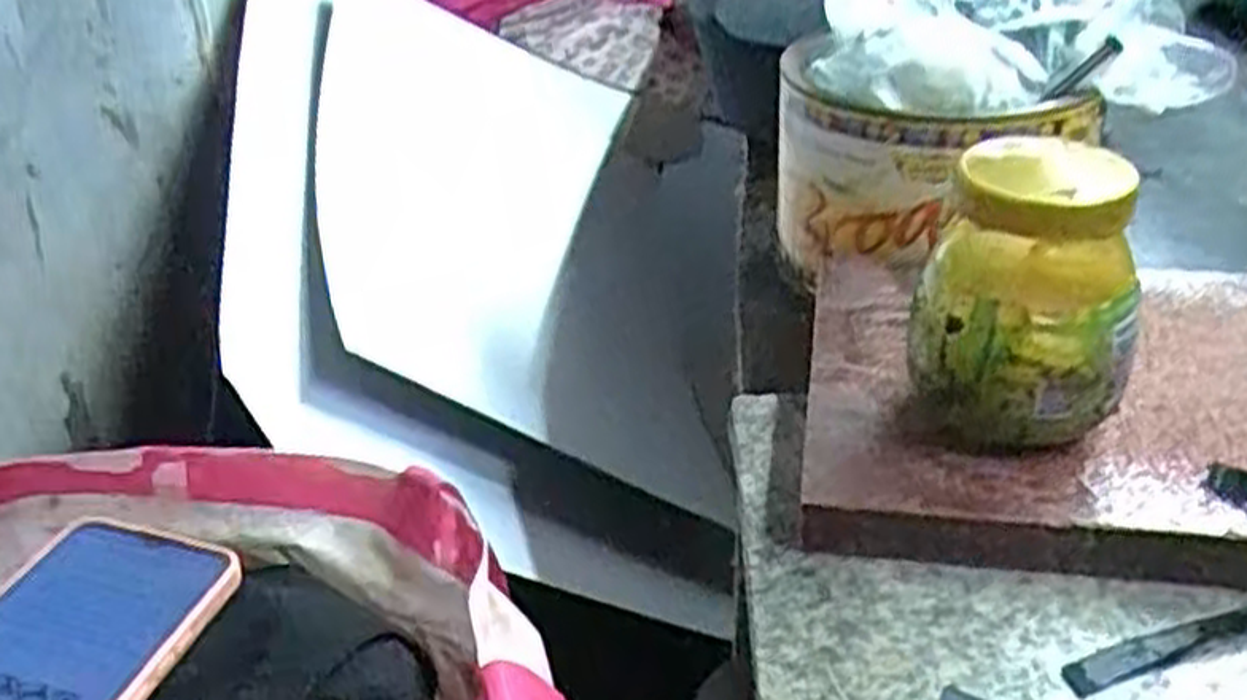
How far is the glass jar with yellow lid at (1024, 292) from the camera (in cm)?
38.7
